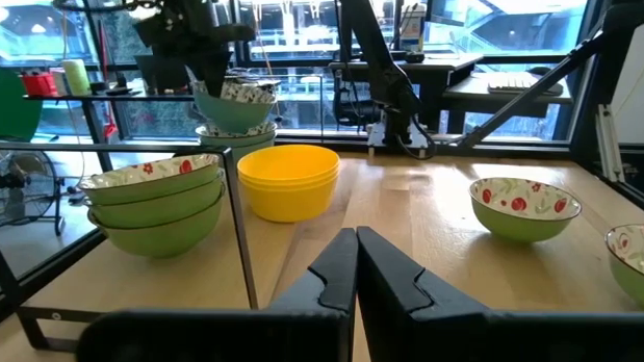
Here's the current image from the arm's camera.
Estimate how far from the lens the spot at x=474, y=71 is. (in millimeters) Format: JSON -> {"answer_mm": 1378}
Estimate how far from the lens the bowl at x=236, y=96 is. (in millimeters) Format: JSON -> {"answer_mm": 513}
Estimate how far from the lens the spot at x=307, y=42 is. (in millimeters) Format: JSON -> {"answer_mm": 3038}
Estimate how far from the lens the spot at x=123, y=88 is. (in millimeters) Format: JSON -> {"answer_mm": 2213}
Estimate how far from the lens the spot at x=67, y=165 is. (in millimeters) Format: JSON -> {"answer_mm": 2927}
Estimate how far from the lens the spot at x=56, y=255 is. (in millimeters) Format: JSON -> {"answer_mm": 376}
